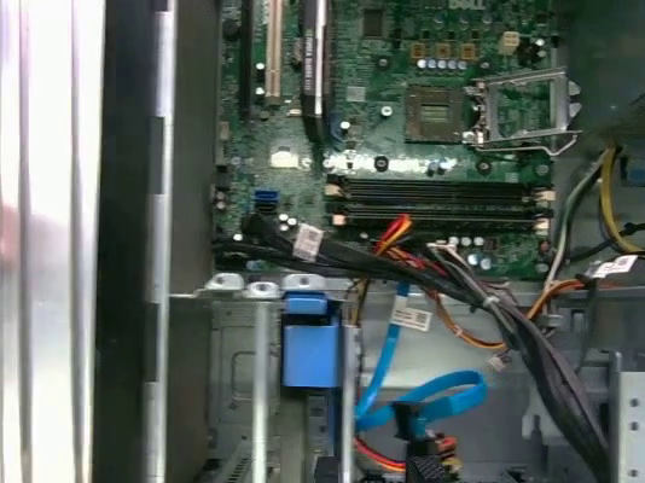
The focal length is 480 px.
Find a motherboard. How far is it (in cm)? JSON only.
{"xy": [367, 111], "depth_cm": 35.1}
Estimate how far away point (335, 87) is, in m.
0.351
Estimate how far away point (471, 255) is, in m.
0.340
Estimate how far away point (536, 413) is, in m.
0.304
